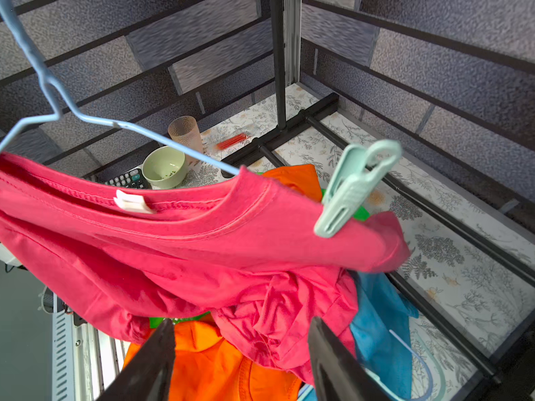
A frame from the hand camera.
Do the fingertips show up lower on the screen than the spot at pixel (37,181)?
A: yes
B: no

A: yes

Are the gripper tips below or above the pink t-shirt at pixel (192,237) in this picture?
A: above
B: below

B: below

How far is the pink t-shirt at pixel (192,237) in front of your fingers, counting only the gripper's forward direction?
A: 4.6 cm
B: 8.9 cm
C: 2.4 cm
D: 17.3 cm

B: 8.9 cm

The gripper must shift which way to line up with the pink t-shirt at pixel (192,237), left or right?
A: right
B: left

B: left

